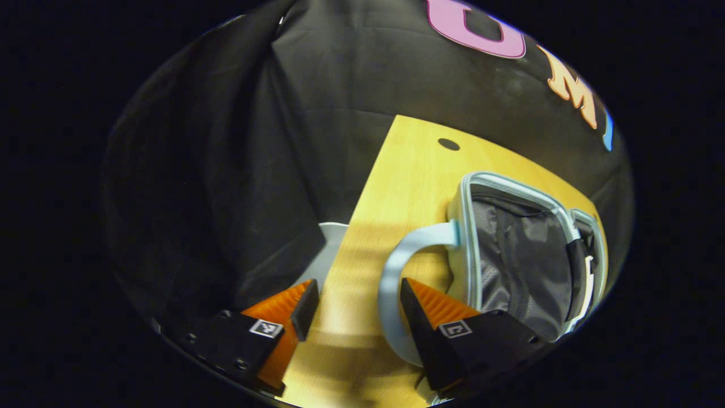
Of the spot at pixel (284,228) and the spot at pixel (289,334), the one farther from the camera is the spot at pixel (284,228).
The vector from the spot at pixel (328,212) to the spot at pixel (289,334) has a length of 30.0 inches.
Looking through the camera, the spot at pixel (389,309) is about 4.6 inches away.
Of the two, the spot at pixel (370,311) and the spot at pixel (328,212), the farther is the spot at pixel (328,212).
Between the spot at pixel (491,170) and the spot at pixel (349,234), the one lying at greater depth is the spot at pixel (491,170).
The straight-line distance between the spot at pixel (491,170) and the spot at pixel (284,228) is 26.0 inches.
